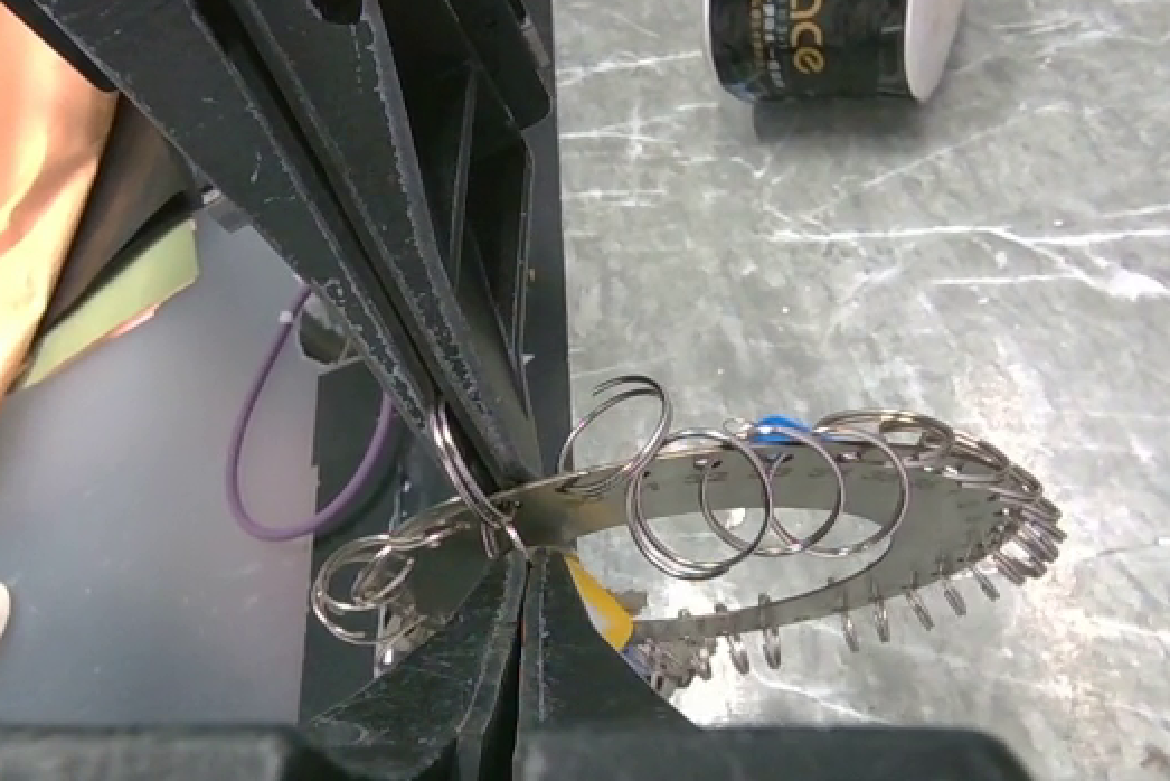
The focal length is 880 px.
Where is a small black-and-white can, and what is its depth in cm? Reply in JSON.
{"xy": [824, 3], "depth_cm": 40.7}
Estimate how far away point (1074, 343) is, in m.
0.37
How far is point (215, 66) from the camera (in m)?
0.12
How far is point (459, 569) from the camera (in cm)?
17.1
